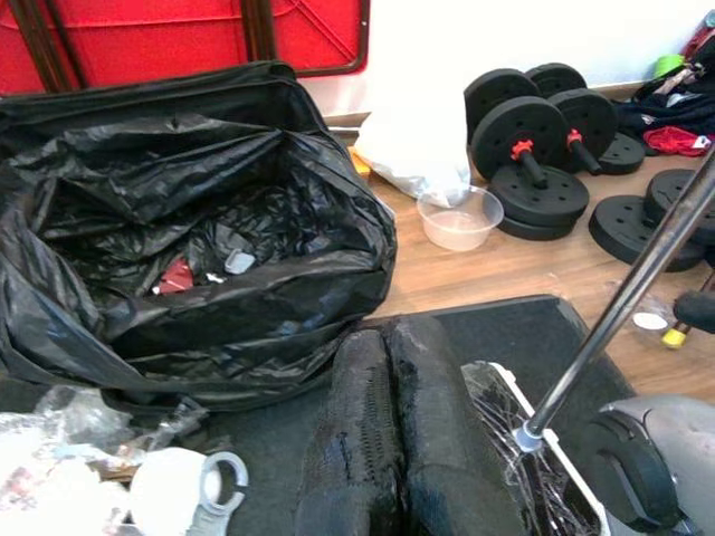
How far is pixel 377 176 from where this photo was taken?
104.3 cm

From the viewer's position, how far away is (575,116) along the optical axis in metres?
0.98

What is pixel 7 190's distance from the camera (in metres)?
0.56

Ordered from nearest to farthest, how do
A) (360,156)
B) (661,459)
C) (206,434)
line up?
(661,459) < (206,434) < (360,156)

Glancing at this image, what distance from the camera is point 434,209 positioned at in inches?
37.92

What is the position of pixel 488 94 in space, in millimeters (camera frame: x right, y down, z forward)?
(289, -403, 1053)

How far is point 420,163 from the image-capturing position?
961mm

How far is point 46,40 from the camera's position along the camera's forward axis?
77.2 cm

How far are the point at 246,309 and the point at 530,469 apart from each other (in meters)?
0.37

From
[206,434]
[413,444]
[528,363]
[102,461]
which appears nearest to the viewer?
[413,444]

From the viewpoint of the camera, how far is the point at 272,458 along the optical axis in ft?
1.86

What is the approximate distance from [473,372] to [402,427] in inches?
21.34

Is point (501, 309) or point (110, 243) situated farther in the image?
point (501, 309)

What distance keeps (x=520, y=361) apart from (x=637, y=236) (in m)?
0.41

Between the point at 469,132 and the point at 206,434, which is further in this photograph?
the point at 469,132

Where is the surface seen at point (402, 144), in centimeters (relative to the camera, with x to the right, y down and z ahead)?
(8.2, -26.3, 97.0)

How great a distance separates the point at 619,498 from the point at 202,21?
972mm

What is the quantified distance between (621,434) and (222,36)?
92.9cm

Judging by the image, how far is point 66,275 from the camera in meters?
0.48

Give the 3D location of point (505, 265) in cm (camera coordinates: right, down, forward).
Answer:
(26.9, -0.4, 86.6)

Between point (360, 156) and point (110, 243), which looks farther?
point (360, 156)

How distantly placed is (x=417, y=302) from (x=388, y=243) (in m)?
0.23

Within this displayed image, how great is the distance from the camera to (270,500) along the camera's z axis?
529 mm
